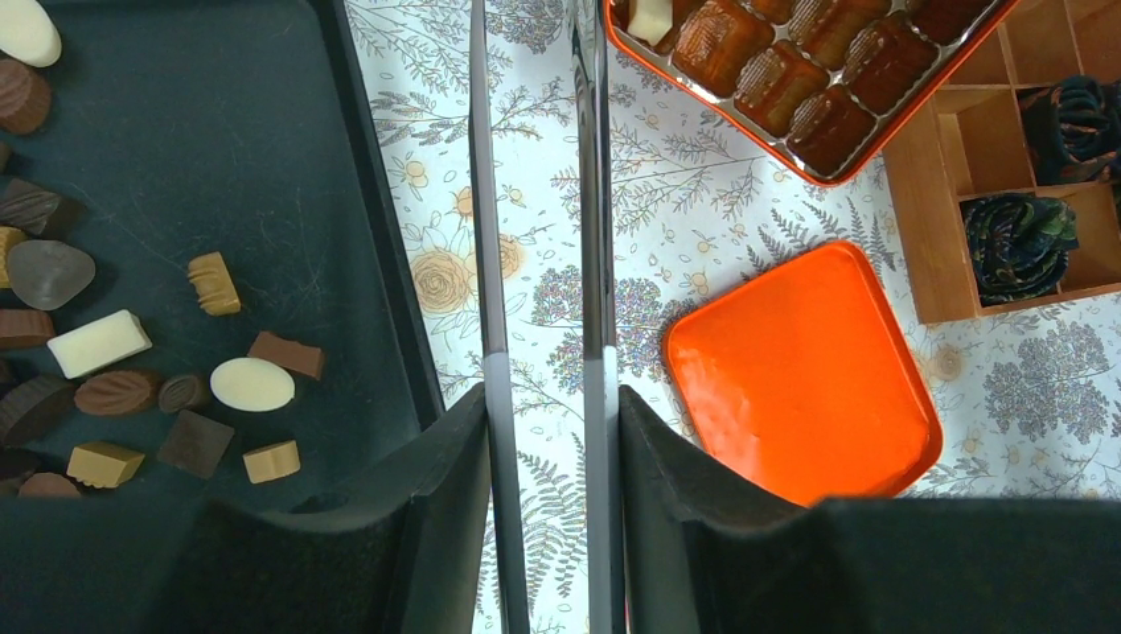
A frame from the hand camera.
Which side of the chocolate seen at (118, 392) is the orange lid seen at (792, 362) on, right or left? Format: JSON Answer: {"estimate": "right"}
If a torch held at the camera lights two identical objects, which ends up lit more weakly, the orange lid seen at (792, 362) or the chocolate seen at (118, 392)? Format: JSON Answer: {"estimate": "the orange lid"}
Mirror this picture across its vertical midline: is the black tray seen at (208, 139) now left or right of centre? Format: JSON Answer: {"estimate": "right"}
